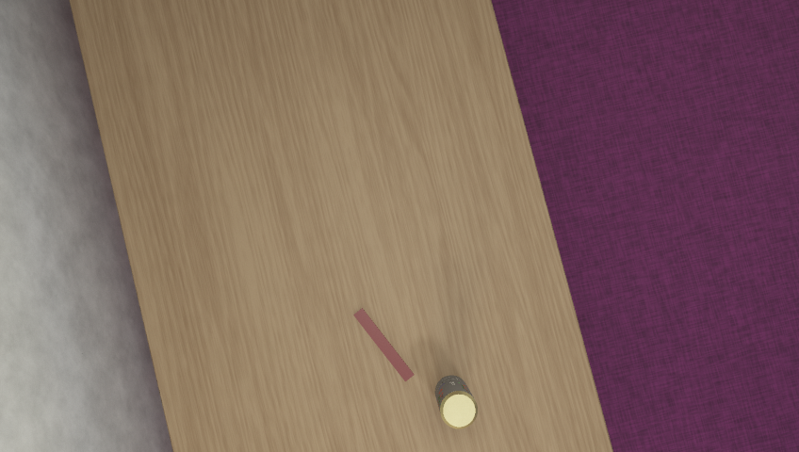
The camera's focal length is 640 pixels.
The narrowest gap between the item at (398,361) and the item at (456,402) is 3.9 centimeters.
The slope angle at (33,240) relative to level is 90°.
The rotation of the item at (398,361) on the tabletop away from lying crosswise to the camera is 52°.
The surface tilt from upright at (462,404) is 90°.
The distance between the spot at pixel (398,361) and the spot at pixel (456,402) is 15.8 centimeters.
